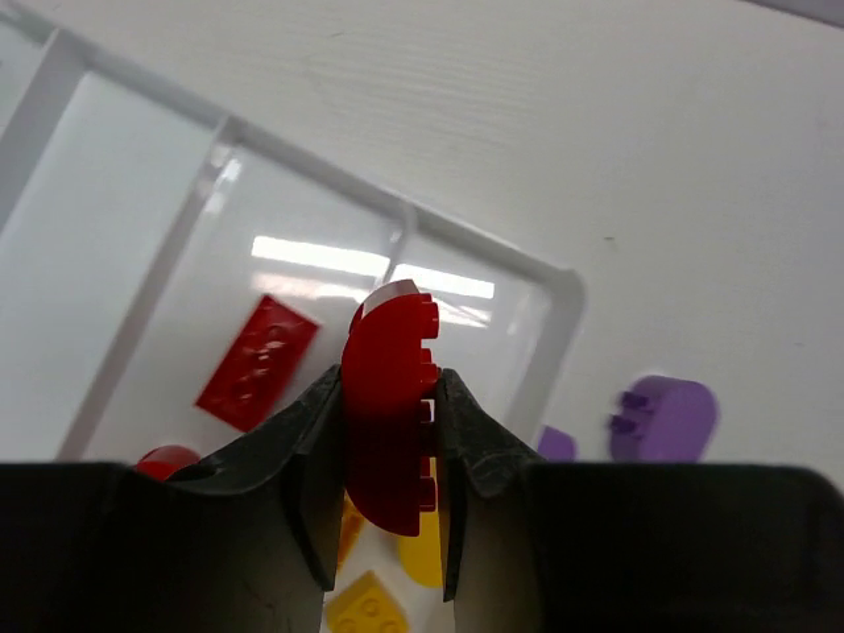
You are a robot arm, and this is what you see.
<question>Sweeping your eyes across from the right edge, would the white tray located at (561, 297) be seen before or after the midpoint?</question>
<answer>before</answer>
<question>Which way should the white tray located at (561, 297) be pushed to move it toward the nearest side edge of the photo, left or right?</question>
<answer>right</answer>
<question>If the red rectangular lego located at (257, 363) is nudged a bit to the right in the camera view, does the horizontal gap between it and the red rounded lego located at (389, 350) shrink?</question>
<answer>yes</answer>
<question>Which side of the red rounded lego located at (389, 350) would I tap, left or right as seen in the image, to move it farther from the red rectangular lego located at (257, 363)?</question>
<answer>left</answer>
